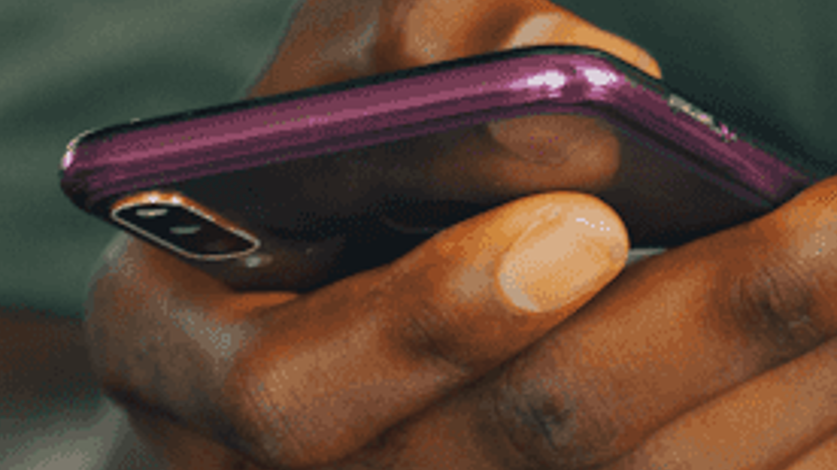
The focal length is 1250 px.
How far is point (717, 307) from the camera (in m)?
0.175
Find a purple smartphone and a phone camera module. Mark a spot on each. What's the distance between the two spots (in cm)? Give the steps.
Purple smartphone: at (426, 165), depth ≈ 15.7 cm
Phone camera module: at (183, 228), depth ≈ 17.4 cm
Offset in the image plane ≈ 3.4 cm
Depth offset = 17.4 - 15.7 = 1.7 cm
Total distance = √(offset in the image plane² + depth offset²) = √(3.4² + 1.7²) = 3.8 cm
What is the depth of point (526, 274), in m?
0.162
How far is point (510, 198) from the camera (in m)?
0.169
